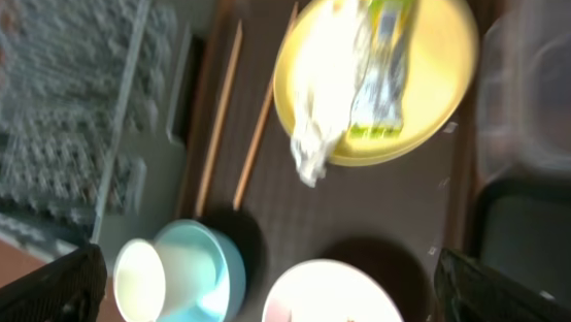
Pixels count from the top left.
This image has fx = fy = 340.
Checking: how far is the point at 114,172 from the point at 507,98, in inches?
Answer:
15
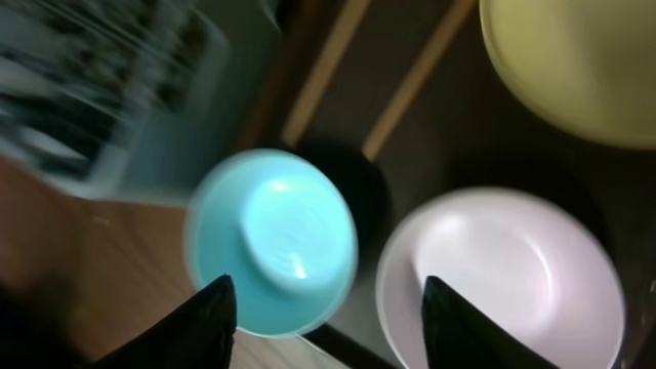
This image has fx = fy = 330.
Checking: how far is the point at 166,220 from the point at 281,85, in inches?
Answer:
6
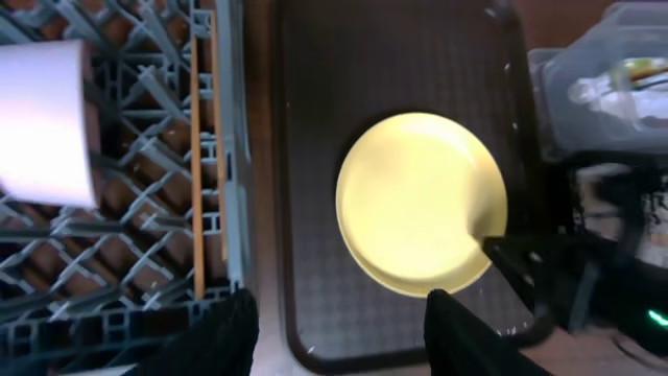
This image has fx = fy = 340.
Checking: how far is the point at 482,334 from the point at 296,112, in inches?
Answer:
12
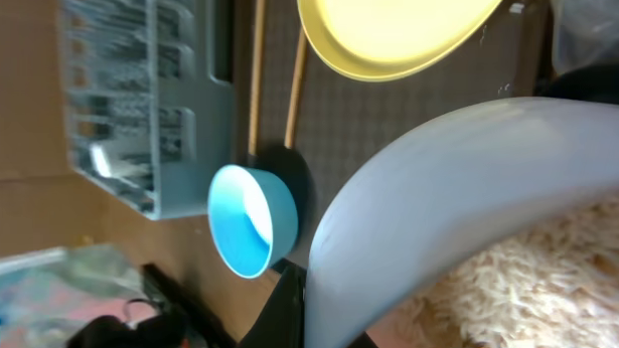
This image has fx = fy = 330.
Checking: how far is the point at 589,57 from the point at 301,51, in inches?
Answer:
9
